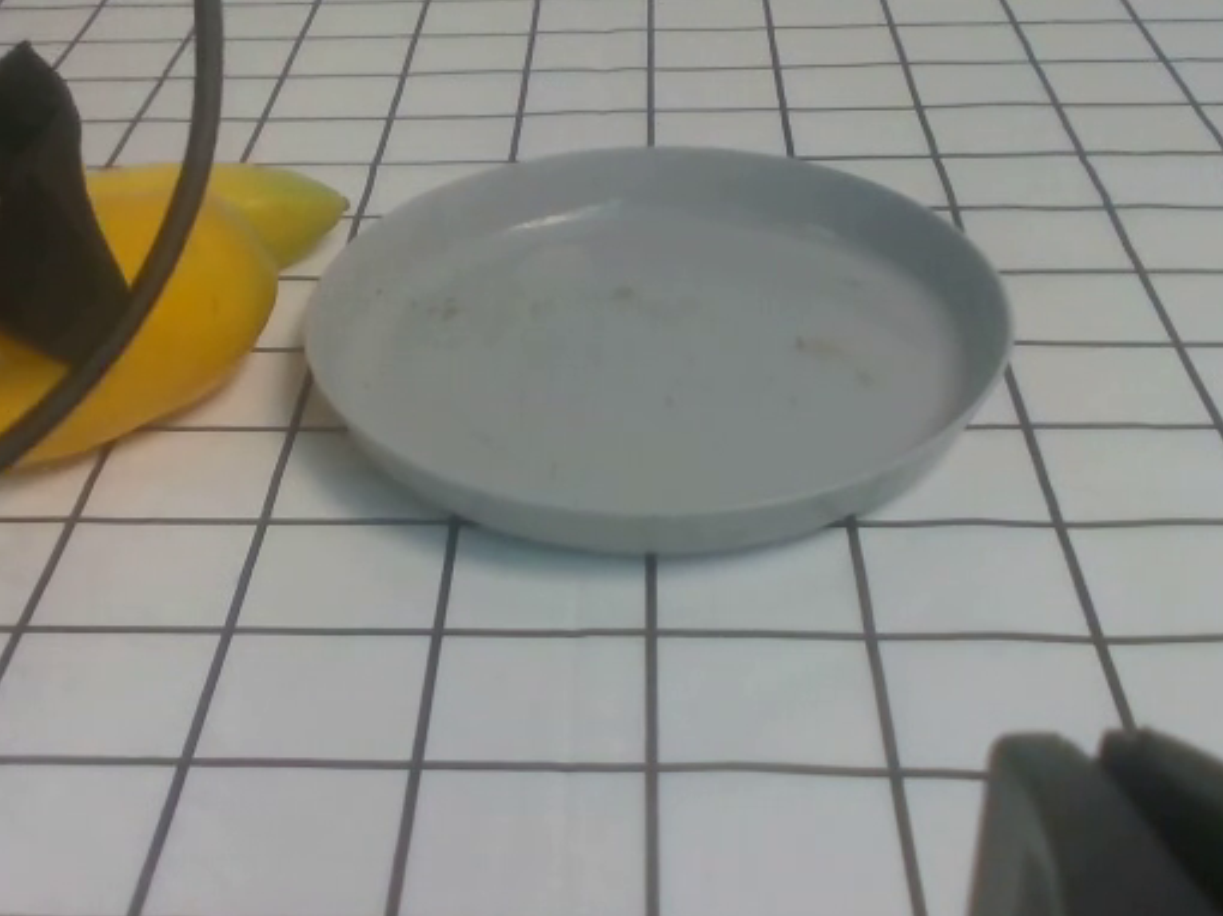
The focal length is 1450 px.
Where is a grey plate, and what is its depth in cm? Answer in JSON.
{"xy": [655, 358], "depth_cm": 41.3}
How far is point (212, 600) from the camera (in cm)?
35.0
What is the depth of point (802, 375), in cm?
40.4
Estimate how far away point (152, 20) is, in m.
0.658
